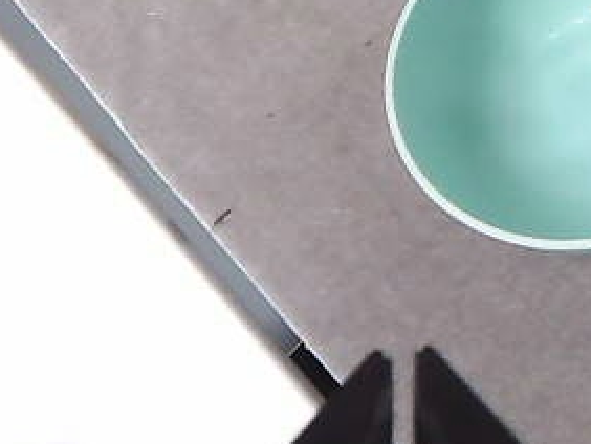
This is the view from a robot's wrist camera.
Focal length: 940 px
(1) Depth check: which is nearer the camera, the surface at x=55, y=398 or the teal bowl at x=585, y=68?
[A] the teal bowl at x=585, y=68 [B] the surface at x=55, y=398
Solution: A
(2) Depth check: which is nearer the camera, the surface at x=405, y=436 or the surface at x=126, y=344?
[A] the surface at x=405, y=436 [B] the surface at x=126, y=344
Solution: A
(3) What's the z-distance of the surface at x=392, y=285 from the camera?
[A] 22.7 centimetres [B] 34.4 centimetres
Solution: B
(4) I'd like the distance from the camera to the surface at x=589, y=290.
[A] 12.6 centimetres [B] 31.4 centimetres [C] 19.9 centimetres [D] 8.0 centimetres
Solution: B
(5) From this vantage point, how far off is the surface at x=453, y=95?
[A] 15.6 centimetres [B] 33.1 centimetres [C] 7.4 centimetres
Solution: B
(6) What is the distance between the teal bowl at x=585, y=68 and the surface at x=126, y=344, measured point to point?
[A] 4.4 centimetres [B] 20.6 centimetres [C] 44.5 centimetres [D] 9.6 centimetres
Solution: B
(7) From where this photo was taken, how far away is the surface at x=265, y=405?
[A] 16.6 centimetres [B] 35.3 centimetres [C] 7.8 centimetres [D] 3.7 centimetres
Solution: B
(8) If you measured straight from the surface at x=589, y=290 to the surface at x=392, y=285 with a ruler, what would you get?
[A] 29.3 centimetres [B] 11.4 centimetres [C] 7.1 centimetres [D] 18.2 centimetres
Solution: C
